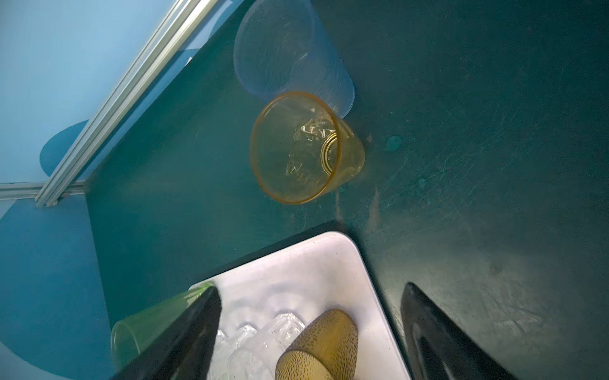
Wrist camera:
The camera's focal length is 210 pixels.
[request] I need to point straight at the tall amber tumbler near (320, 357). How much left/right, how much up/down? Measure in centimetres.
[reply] right 1.5 / down 14.5
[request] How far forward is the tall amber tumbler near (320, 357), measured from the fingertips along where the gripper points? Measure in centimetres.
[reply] 5.0
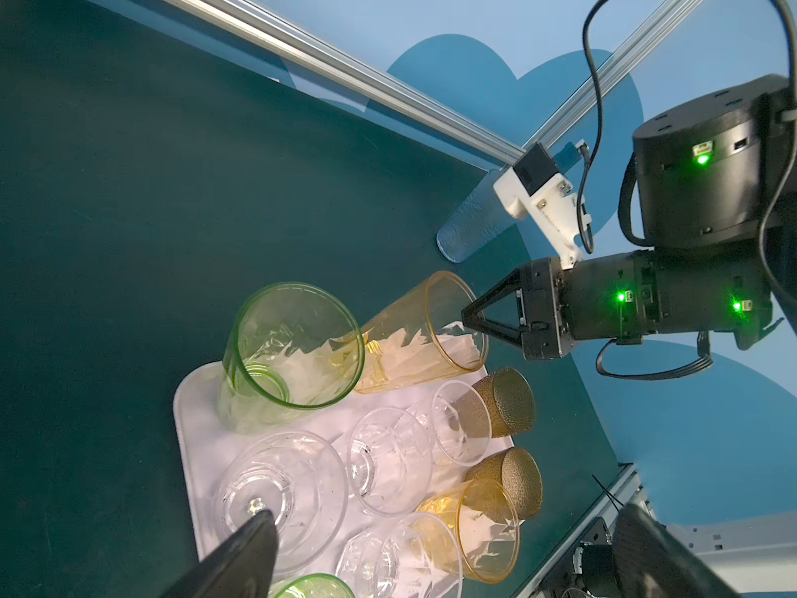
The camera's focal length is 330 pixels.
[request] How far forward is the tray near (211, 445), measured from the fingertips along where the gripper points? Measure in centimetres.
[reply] 14.0
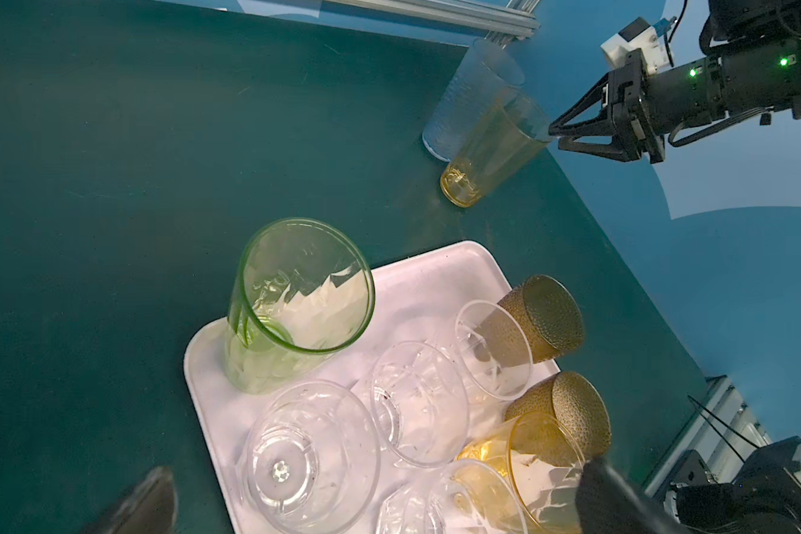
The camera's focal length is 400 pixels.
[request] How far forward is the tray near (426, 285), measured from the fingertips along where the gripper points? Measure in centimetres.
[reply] 32.1
